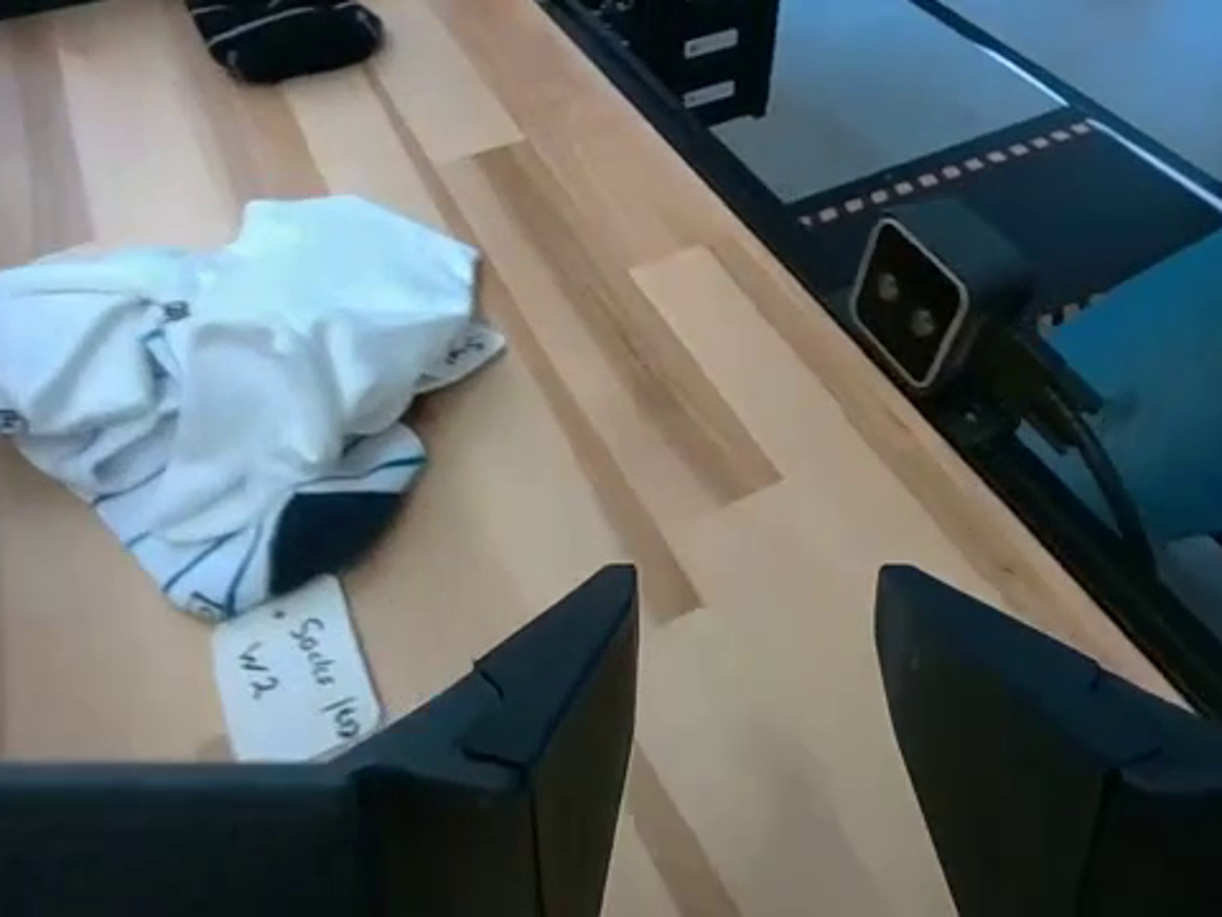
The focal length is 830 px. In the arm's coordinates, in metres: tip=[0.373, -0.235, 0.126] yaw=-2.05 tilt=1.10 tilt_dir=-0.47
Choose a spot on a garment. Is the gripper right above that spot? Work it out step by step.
Garment: at (197, 380)
Where the gripper would land: (732, 871)
Offset right in the image ≈ -0.145 m
Offset up in the image ≈ 0.110 m
Image right, in the arm's axes = (cos(yaw), sin(yaw)) = (cos(-2.05), sin(-2.05)) = (-0.461, -0.887)
Image up, in the arm's axes = (-sin(yaw), cos(yaw)) = (0.887, -0.461)
Move = offset right × image right + offset up × image up = -0.145 × (-0.461, -0.887) + 0.110 × (0.887, -0.461) = (0.164, 0.078) m
New position = tip + move = (0.373, -0.235) + (0.164, 0.078) = (0.537, -0.157) m
Distance to move = √(0.164² + 0.078²) = 0.182 m
Lined up (within 0.02 m)? 0.182 ≥ 0.02, so no
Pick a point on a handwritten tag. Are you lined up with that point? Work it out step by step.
Handwritten tag: at (294, 673)
Where the gripper would land: (732, 871)
Offset right in the image ≈ -0.114 m
Offset up in the image ≈ 0.047 m
Image right, in the arm's axes = (cos(yaw), sin(yaw)) = (cos(-2.05), sin(-2.05)) = (-0.461, -0.887)
Image up, in the arm's axes = (-sin(yaw), cos(yaw)) = (0.887, -0.461)
Move = offset right × image right + offset up × image up = -0.114 × (-0.461, -0.887) + 0.047 × (0.887, -0.461) = (0.094, 0.079) m
New position = tip + move = (0.373, -0.235) + (0.094, 0.079) = (0.467, -0.156) m
Distance to move = √(0.094² + 0.079²) = 0.123 m
Lined up (within 0.02 m)? 0.123 ≥ 0.02, so no
